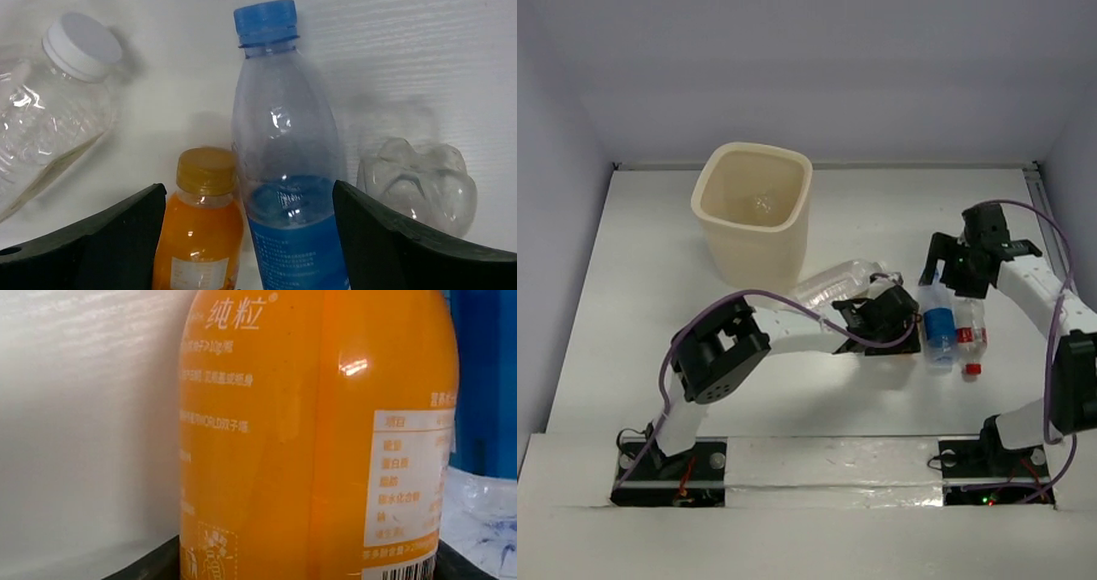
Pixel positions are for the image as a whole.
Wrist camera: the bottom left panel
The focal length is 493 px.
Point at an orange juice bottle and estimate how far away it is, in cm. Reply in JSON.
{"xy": [318, 431], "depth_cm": 8.8}
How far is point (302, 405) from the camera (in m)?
0.087
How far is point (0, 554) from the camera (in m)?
0.118
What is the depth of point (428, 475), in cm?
9.9
